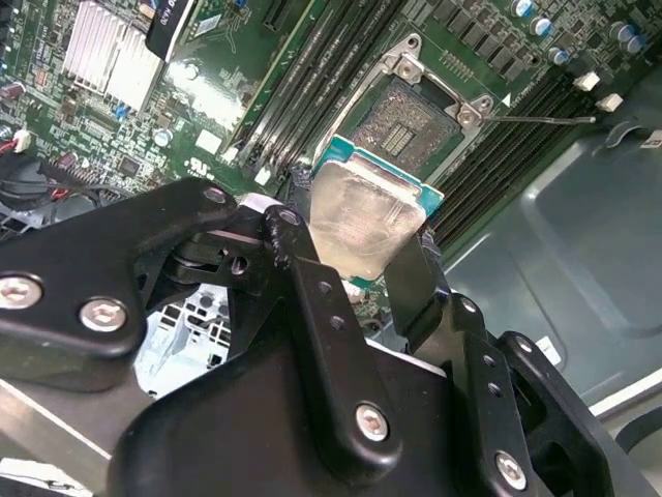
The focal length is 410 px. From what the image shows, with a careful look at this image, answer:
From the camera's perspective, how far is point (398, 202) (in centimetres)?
14.1

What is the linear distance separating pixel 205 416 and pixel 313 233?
0.320ft

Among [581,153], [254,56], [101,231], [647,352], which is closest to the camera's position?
[101,231]

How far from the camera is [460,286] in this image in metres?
0.28

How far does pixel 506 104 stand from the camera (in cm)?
23.9

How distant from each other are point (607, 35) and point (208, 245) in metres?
0.24

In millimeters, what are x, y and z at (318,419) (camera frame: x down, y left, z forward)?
(27, 2, 63)

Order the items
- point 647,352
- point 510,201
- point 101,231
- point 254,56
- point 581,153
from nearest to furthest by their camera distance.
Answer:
point 101,231 → point 647,352 → point 254,56 → point 581,153 → point 510,201

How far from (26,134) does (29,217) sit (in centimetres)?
5.6

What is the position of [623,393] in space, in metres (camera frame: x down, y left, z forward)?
(0.057, -0.113, 0.156)

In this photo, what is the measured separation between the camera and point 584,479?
82 mm

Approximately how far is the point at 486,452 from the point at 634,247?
17.3cm

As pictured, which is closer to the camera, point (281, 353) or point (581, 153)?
point (281, 353)

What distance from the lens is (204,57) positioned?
22.7cm

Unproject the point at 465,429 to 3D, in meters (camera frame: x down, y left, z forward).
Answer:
(0.033, -0.025, 0.074)

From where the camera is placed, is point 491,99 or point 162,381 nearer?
point 491,99

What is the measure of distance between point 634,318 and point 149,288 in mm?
191

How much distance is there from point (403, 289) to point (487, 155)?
0.507 ft

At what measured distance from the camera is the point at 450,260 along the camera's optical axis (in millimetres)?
301

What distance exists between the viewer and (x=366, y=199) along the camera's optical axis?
14.1cm

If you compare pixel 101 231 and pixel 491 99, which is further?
pixel 491 99

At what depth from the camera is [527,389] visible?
10.1 cm

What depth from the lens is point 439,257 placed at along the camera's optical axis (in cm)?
14.4
